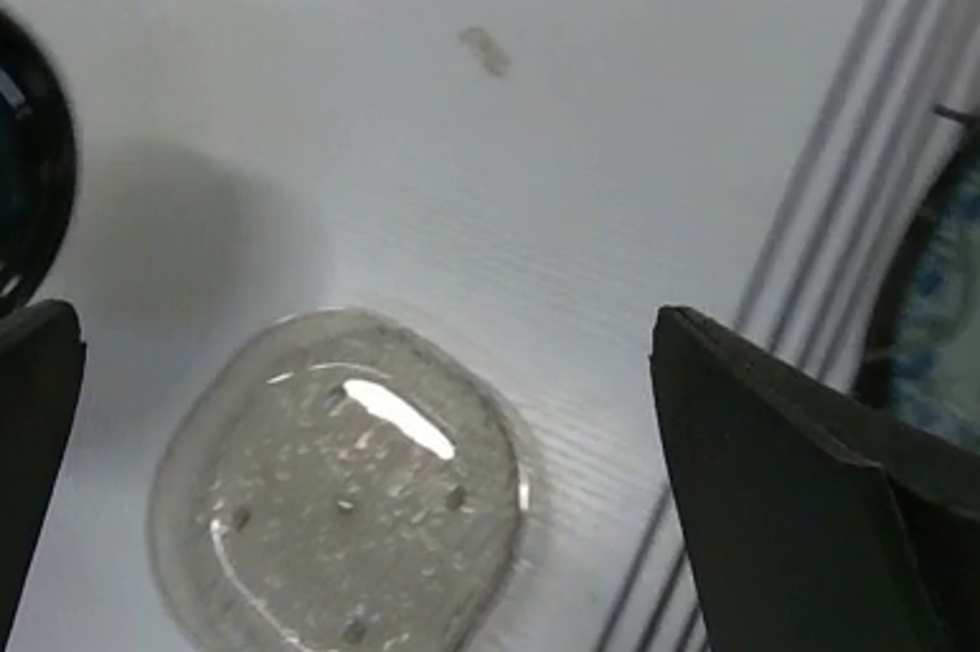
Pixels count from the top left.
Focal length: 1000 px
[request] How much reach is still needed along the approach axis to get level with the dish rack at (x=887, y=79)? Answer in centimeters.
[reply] ~19.9 centimeters
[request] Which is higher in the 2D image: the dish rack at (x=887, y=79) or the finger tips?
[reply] the dish rack at (x=887, y=79)
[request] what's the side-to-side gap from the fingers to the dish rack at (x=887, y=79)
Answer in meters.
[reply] 0.191 meters right
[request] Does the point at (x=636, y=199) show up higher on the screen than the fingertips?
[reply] yes
